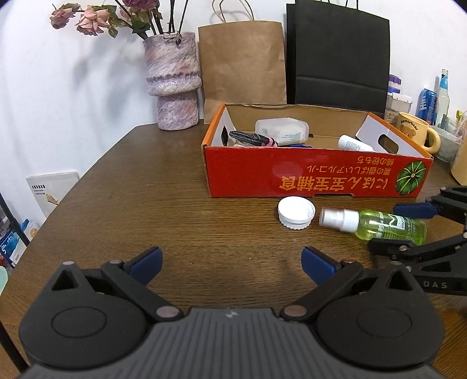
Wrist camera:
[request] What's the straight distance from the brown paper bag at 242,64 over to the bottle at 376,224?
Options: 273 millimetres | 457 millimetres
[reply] 457 millimetres
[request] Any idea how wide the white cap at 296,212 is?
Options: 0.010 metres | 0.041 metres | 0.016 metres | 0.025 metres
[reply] 0.041 metres
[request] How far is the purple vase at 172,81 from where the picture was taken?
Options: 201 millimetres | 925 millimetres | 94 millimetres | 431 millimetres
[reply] 431 millimetres
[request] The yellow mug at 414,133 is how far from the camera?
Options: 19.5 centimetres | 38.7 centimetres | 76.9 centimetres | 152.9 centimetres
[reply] 38.7 centimetres
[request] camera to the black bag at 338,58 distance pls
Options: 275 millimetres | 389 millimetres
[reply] 389 millimetres
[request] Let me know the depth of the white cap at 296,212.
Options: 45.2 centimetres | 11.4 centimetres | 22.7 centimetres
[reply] 22.7 centimetres
